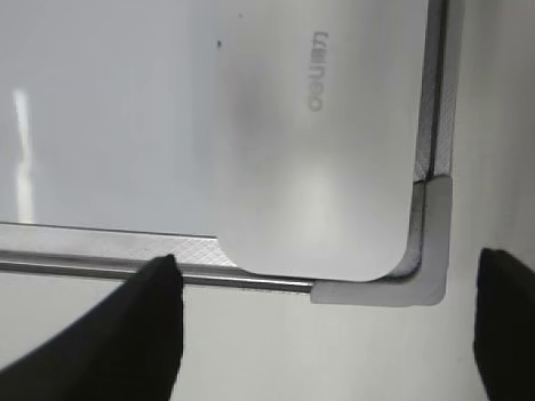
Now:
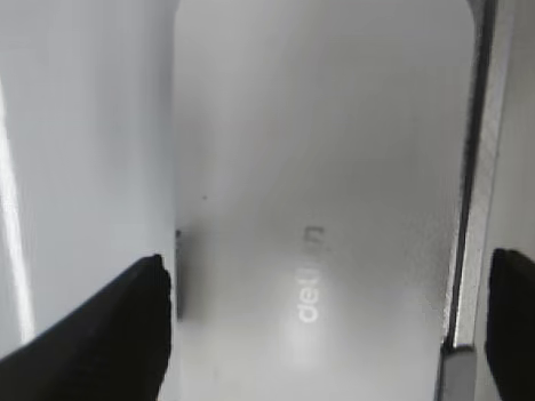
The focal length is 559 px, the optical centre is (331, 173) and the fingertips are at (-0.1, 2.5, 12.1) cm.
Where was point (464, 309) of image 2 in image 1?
[442, 141]
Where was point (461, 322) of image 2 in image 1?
[439, 153]
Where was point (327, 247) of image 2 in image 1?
[330, 48]
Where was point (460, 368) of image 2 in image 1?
[439, 189]
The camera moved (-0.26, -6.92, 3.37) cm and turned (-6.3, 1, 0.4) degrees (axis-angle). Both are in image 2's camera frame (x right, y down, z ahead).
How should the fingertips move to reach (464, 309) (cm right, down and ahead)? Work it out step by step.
In image 1: (442, 141)
Lens distortion: small
With the camera's turn undone = (442, 141) rotated by (6.3, -1, -0.4) degrees = (433, 78)
Shift in y = 78 − 309 = -231 px
Pixels from centre = 78 − 173 = -95 px
Depth = (focal length × move down − pixels from centre × move ahead) / shift = (559 × (-6.92) − (-95) × 3.37) / (-231) = (-3868.28 − (-320.15)) / (-231) = -3548.13 / (-231) = 15.4 cm
Right of the camera = (x − centre x) × depth / focal length = (464 − 331) × 15.4 / 559 = 3.7 cm
Down from the camera = (y − centre y) × depth / focal length = (309 − 173) × 15.4 / 559 = 3.7 cm
From the fingertips = (right, down, depth) − fingertips = (3.7, 3.7, 15.4) − (-0.1, 2.5, 12.1) = (3.8, 1.2, 3.3) cm
Is that point where the fingertips would close? no
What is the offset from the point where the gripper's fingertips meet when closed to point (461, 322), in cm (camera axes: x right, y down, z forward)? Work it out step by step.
In image 1: (439, 153)
Lens distortion: small
With the camera's turn undone = (439, 153) rotated by (6.3, -1, -0.4) degrees = (430, 90)
Shift in y = 90 − 322 = -232 px
Pixels from centre = 90 − 173 = -83 px
Depth = (focal length × move down − pixels from centre × move ahead) / shift = (559 × (-6.92) − (-83) × 3.37) / (-232) = (-3868.28 − (-279.71)) / (-232) = -3588.57 / (-232) = 15.5 cm
Right of the camera = (x − centre x) × depth / focal length = (461 − 331) × 15.5 / 559 = 3.6 cm
Down from the camera = (y − centre y) × depth / focal length = (322 − 173) × 15.5 / 559 = 4.1 cm
From the fingertips = (right, down, depth) − fingertips = (3.6, 4.1, 15.5) − (-0.1, 2.5, 12.1) = (3.7, 1.6, 3.4) cm
Is that point where the fingertips would close? no
